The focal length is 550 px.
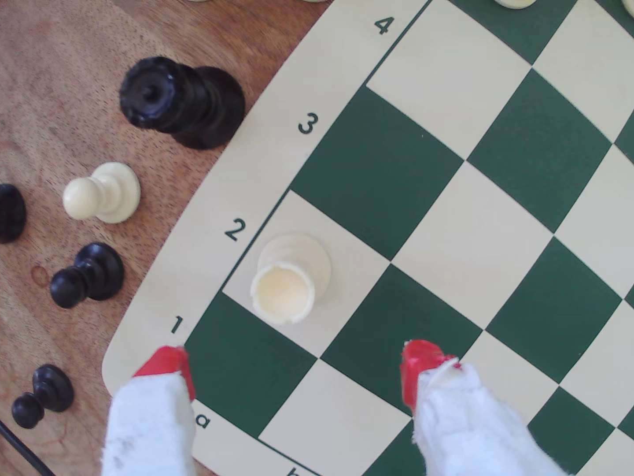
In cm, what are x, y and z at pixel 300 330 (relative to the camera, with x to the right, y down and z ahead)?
(-0.5, 2.8, 16.3)

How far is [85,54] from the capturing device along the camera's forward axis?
151 millimetres

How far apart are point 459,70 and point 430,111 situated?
0.051ft

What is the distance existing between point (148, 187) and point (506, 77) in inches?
4.44

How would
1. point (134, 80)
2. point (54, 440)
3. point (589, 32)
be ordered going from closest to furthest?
point (134, 80) < point (589, 32) < point (54, 440)

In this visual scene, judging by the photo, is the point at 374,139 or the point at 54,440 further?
the point at 54,440

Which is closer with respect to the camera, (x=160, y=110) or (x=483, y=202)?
(x=160, y=110)

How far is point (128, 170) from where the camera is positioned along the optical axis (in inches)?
6.11

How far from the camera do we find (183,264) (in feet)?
0.53

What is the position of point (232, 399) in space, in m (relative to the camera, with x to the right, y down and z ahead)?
(-0.028, 0.052, 0.168)

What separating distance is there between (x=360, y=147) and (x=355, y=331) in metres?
0.06

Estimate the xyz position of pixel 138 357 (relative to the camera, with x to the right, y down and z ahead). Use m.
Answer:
(-0.060, 0.039, 0.168)

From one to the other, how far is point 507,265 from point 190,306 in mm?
98

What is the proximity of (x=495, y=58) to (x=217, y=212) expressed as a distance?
0.310ft

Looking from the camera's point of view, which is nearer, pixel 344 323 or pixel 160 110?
pixel 160 110

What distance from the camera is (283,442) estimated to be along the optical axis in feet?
0.56

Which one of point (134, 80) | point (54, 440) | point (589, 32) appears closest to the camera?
point (134, 80)

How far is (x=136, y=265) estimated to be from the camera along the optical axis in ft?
0.54

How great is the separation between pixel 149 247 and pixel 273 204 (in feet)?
0.14

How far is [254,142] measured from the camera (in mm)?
154

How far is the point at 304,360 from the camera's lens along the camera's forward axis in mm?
165

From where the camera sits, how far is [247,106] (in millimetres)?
153

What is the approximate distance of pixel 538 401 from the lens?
16.5 centimetres
